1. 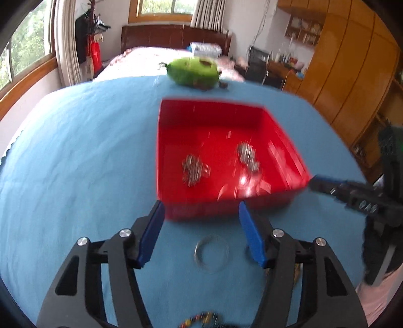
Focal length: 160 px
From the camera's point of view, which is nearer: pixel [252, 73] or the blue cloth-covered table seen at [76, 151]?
The blue cloth-covered table seen at [76, 151]
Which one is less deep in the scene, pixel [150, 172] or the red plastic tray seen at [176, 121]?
Pixel [150, 172]
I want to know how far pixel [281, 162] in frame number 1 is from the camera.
30.3cm
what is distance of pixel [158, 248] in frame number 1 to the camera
18.4cm
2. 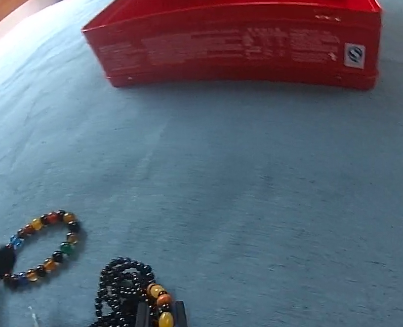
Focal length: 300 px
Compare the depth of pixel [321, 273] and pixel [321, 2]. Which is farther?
Pixel [321, 2]
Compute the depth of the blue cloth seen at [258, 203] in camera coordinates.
16.9cm
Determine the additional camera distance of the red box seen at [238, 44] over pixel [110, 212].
3.4cm
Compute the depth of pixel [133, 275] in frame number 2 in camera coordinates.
14.7cm
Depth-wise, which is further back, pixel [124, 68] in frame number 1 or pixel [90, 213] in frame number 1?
Pixel [124, 68] in frame number 1
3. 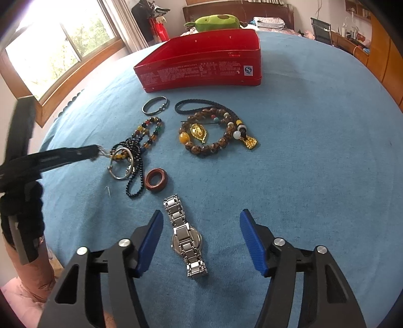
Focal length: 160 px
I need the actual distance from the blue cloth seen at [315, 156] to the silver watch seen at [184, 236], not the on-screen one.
17.3cm
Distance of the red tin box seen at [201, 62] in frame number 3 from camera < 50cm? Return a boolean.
True
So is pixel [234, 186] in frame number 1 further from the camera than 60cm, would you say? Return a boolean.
False
